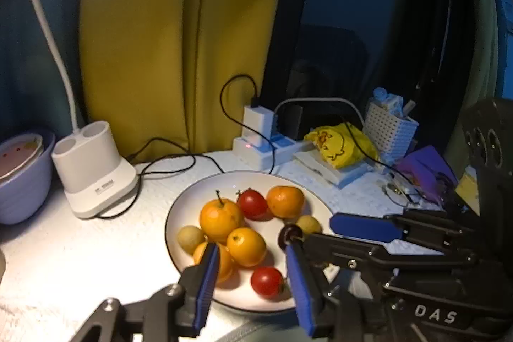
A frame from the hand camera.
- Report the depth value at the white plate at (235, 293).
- 16.9 centimetres.
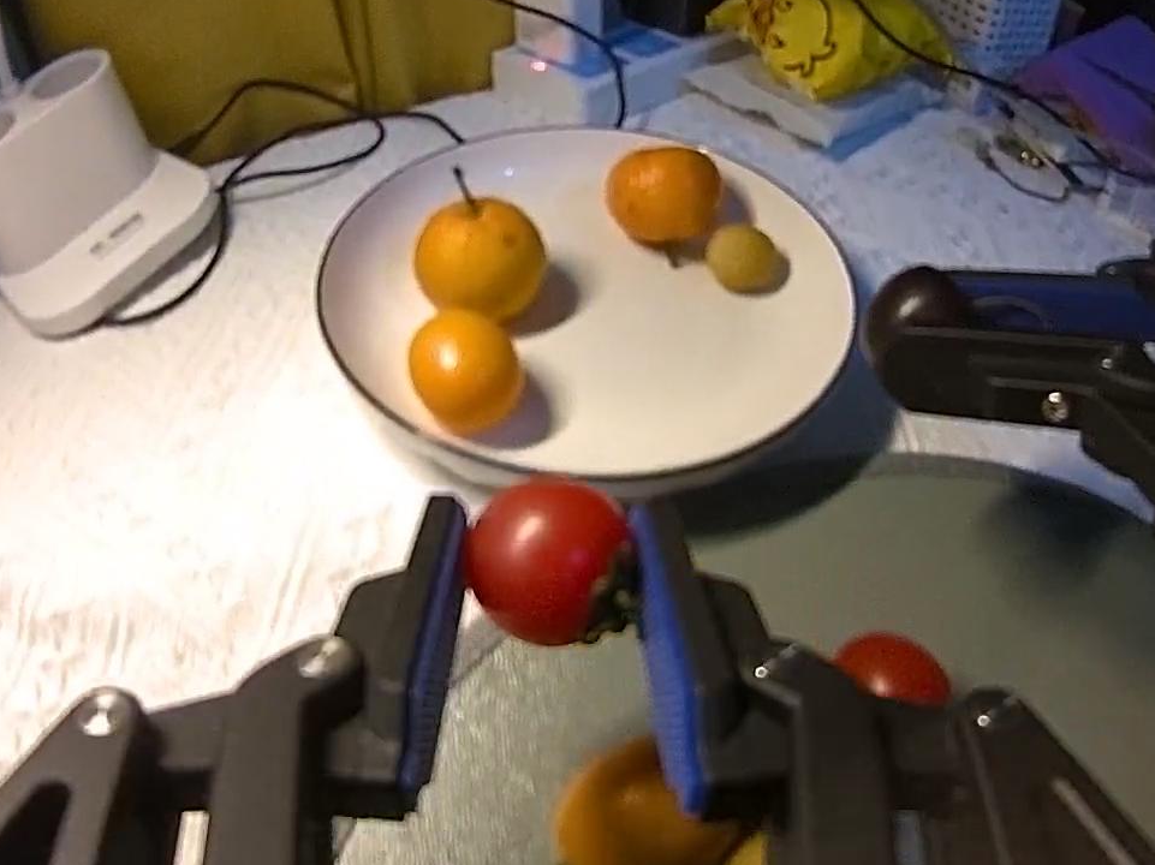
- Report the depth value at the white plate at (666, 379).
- 22.9 centimetres.
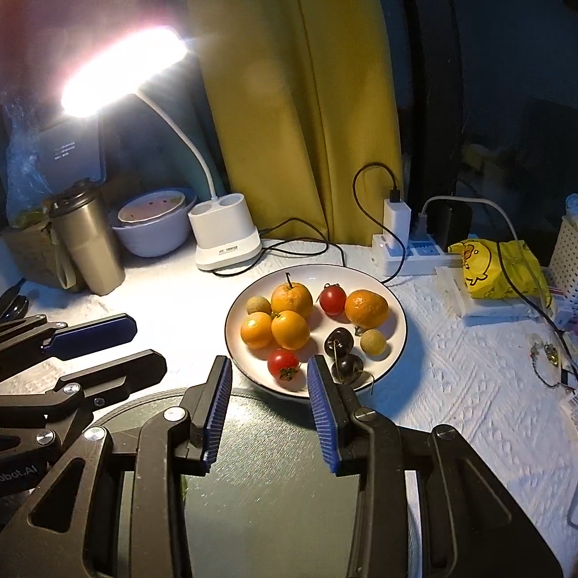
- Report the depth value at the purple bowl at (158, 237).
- 39.1 centimetres.
